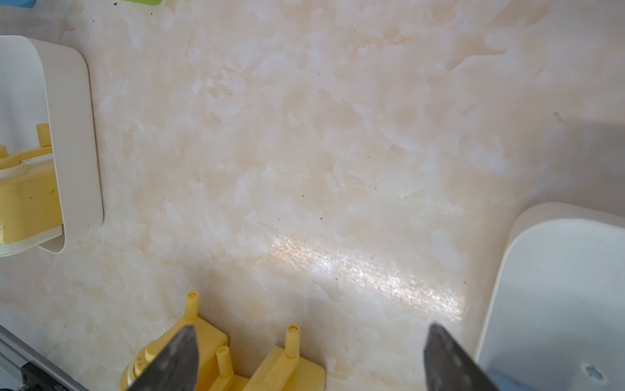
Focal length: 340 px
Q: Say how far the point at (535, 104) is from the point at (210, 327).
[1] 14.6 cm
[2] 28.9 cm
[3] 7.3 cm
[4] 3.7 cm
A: [2] 28.9 cm
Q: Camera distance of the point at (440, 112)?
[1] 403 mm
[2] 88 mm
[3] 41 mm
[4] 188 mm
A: [4] 188 mm
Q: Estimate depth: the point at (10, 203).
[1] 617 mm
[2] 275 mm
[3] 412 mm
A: [2] 275 mm
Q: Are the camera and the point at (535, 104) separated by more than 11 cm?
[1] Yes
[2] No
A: [1] Yes
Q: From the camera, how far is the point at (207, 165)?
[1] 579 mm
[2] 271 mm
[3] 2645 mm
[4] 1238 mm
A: [2] 271 mm
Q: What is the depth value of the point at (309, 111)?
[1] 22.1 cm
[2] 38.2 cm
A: [1] 22.1 cm
